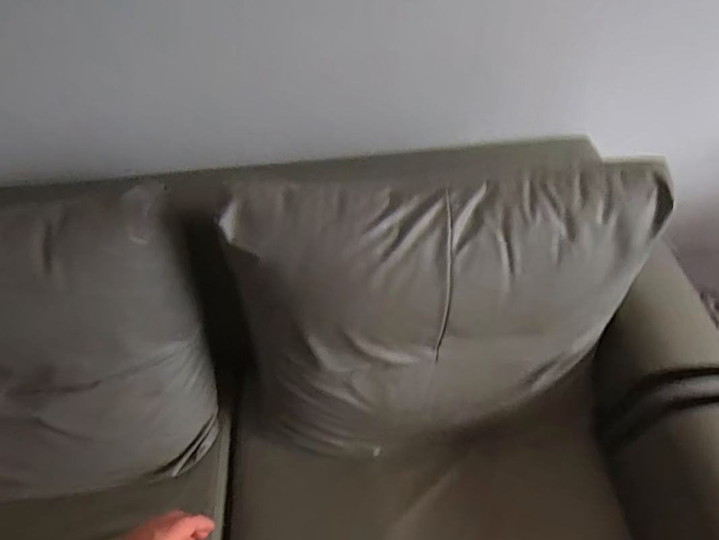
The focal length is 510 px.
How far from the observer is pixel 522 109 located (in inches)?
40.76

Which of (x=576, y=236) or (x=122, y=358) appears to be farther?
(x=122, y=358)

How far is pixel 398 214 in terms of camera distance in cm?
68.6

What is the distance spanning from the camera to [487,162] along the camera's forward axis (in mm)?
708

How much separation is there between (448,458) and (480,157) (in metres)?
0.503

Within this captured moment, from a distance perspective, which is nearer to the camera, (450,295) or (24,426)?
(450,295)

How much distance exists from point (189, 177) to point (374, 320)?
1.187ft

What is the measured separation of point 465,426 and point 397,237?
0.385 metres

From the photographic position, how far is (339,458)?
926mm

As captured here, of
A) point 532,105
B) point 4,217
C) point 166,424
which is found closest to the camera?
point 4,217

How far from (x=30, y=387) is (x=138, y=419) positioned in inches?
6.88

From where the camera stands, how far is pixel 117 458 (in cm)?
92.1

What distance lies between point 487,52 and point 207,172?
0.570 m

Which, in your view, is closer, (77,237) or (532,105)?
(77,237)

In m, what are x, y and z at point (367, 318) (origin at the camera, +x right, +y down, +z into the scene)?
(0.012, 0.071, 0.736)

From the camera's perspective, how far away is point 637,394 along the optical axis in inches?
34.23

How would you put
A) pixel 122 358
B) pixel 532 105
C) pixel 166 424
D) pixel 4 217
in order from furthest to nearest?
1. pixel 532 105
2. pixel 166 424
3. pixel 122 358
4. pixel 4 217

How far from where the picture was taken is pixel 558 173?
704 mm

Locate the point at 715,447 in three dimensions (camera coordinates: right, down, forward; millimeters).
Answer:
(519, 258, 744)

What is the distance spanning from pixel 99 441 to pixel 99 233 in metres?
0.421

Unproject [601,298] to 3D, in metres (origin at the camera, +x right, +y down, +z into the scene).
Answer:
(0.378, 0.045, 0.798)

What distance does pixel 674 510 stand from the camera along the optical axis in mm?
781

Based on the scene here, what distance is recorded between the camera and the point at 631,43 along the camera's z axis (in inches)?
37.08
